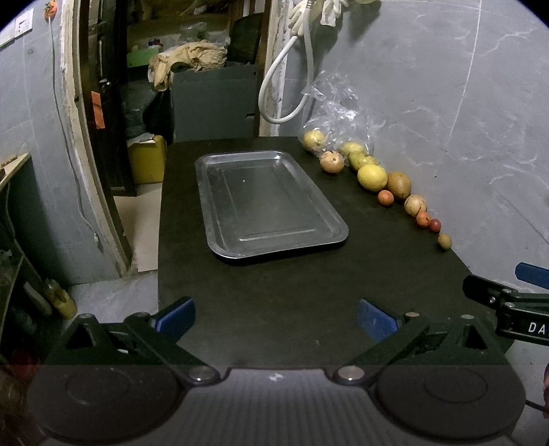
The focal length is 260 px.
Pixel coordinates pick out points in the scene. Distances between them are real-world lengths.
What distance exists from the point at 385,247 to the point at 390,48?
449mm

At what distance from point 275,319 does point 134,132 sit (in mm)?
1726

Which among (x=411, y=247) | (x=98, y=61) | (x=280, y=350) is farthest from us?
(x=98, y=61)

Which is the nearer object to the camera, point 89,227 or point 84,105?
point 84,105

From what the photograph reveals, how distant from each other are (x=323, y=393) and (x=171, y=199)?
0.415m

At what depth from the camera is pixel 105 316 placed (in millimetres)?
948

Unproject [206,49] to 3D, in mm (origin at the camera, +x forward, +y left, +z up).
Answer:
(1157, 414, 1103)

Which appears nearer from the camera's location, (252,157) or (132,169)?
(252,157)

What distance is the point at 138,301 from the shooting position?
104.9 cm

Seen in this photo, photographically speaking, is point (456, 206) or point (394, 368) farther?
point (456, 206)

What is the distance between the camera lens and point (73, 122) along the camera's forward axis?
600mm

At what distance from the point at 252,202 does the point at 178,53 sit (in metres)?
1.337

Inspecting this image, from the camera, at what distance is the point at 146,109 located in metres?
1.364

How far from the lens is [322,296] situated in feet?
0.975

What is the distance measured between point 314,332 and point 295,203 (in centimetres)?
23.4

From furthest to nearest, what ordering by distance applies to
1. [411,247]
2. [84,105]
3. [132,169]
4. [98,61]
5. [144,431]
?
1. [132,169]
2. [98,61]
3. [84,105]
4. [411,247]
5. [144,431]

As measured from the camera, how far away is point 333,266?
0.335m

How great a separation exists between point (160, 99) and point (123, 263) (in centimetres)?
105.6

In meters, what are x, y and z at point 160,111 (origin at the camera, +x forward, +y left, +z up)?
(1.405, 0.765, 0.828)

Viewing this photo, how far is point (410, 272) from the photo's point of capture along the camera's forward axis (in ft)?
1.114

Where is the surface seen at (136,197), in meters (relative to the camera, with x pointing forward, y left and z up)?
(1.597, 0.997, 0.282)

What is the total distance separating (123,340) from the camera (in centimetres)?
8.0

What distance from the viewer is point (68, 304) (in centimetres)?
86.6
